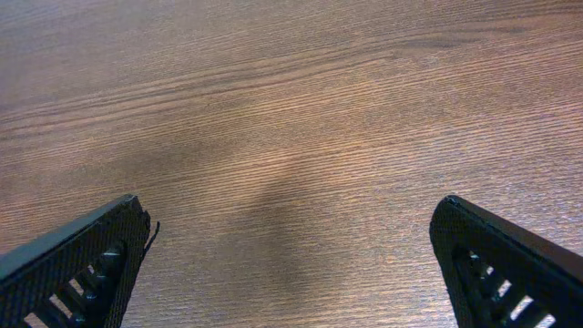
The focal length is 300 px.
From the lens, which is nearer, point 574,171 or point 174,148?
point 574,171

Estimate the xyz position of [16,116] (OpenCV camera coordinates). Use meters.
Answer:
(-0.272, -0.047, 0.293)

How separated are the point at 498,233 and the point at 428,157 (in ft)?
0.464

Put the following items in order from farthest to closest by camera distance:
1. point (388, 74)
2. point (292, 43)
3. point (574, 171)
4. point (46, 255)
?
point (292, 43) > point (388, 74) > point (574, 171) > point (46, 255)

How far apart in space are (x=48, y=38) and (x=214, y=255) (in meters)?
0.340

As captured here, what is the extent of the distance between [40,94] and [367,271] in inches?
13.97

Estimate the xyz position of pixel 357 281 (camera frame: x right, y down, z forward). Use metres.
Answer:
(0.042, 0.072, 0.179)

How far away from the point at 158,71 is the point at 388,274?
266 mm

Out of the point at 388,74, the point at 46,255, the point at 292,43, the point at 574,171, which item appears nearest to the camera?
the point at 46,255

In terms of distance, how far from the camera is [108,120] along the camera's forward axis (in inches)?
10.61

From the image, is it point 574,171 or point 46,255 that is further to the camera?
point 574,171

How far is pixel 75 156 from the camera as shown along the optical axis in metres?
0.258

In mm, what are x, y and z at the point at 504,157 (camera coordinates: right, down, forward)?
(144, -4, 196)

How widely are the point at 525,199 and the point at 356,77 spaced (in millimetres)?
144

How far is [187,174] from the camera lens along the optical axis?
231 mm

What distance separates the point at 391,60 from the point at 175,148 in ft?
0.633

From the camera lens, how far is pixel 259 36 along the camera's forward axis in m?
0.283

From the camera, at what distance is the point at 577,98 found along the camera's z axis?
0.204 meters

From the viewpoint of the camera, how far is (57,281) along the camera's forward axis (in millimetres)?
65

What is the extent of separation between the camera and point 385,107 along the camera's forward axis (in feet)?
0.744

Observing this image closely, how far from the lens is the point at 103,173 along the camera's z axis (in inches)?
9.63

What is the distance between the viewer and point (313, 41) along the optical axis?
0.268m

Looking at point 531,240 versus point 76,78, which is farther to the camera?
point 76,78
